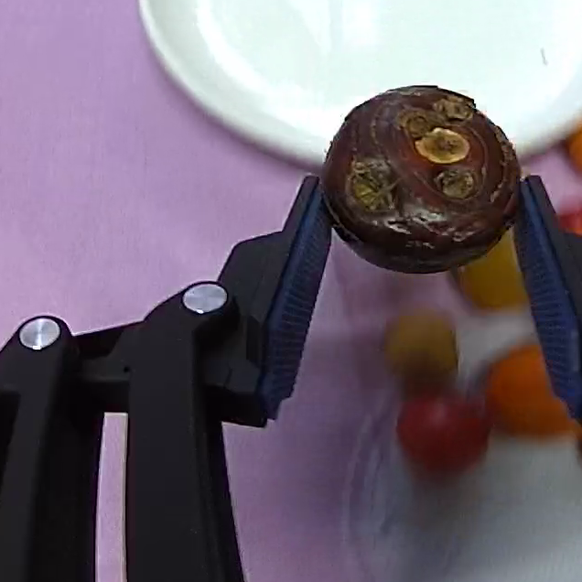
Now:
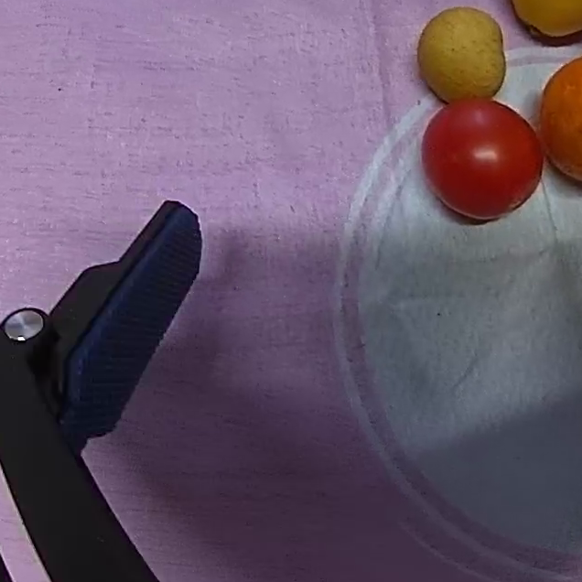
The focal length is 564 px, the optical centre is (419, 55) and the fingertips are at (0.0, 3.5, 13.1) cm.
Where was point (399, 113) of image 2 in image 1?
[375, 393]
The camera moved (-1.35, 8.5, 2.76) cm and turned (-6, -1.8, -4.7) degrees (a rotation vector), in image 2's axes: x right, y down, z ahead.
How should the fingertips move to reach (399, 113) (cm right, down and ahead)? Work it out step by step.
In image 1: (375, 393)
Lens distortion: too large to triangulate
Depth ≈ 16.1 cm
Right of the camera = (x − centre x) × depth / focal length = (399 − 419) × 16.1 / 564 = -0.6 cm
Down from the camera = (y − centre y) × depth / focal length = (113 − 55) × 16.1 / 564 = 1.7 cm
From the fingertips = (right, down, depth) − fingertips = (-0.6, 1.7, 16.1) − (0.0, 3.5, 13.1) = (-0.6, -1.8, 3.0) cm
Between the fingers? no
